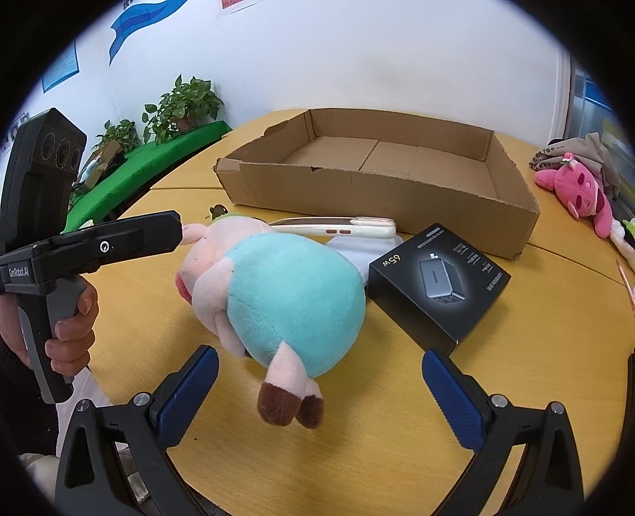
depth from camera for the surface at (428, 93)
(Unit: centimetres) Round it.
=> About 65 cm
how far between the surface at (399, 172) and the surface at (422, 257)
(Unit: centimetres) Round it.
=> About 25 cm
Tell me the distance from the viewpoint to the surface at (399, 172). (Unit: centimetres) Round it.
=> About 39 cm
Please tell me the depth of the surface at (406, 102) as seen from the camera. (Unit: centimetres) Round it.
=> About 71 cm
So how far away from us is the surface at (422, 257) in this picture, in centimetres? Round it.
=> About 21 cm
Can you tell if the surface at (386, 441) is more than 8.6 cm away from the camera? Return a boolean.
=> True
